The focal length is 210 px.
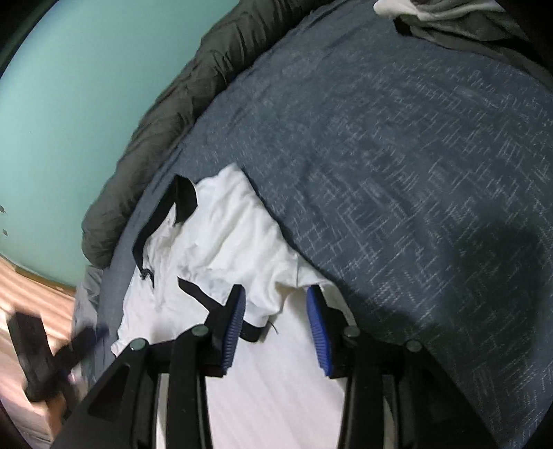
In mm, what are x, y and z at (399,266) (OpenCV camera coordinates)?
(79, 19, 120)

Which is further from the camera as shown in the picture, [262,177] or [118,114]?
[118,114]

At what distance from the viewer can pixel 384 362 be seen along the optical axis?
0.068m

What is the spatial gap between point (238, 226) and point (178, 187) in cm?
20.9

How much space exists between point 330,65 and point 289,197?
0.255 m

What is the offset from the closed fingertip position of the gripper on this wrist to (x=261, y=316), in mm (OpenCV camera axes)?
(-13, 26, 30)

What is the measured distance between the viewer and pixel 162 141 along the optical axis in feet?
2.230

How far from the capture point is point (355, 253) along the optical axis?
14.4 cm

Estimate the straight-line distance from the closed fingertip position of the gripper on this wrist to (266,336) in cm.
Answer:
5.1

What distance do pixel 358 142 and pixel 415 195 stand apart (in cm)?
7.9

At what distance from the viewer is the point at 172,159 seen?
0.661m

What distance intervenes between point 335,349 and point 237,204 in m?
0.193

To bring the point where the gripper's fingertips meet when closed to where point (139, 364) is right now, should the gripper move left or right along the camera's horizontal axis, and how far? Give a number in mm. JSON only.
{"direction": "left", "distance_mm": 55}

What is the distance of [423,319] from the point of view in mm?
97

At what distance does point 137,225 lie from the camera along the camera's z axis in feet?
2.167

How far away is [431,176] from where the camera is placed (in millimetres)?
120

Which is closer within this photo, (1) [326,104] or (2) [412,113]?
(2) [412,113]

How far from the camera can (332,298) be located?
0.130m

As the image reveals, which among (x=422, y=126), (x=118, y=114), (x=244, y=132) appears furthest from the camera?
(x=118, y=114)

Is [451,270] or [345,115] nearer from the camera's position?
[451,270]

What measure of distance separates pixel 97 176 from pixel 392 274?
4.466ft

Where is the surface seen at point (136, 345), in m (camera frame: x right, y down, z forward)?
(-0.061, 0.048, 0.069)

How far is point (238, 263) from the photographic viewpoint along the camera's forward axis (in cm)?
20.5

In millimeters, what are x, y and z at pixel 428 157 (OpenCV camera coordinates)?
(116, -60, 124)

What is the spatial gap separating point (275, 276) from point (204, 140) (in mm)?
473

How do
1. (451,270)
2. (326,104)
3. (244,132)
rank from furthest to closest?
(244,132) → (326,104) → (451,270)

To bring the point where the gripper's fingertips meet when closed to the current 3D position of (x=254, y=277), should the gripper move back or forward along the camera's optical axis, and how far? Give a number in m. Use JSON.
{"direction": "forward", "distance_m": 0.050}
